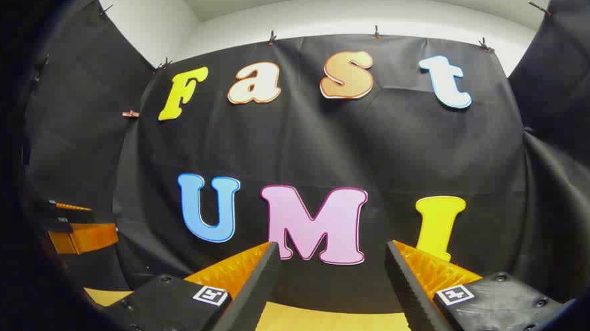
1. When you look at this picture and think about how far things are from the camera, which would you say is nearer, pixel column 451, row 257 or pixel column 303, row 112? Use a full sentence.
Of pixel column 451, row 257 and pixel column 303, row 112, nearest the camera position is pixel column 451, row 257.
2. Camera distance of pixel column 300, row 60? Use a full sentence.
Pixel column 300, row 60 is at a depth of 83.7 cm.
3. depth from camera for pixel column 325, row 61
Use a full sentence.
Pixel column 325, row 61 sits 80.1 cm from the camera.
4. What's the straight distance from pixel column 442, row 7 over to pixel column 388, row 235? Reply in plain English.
Straight-line distance, pixel column 442, row 7 to pixel column 388, row 235: 259.4 cm.
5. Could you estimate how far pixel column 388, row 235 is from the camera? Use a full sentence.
Pixel column 388, row 235 appears at a camera distance of 58.4 cm.
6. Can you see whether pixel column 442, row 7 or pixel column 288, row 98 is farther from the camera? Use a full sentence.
Of pixel column 442, row 7 and pixel column 288, row 98, the more remote from the camera is pixel column 442, row 7.
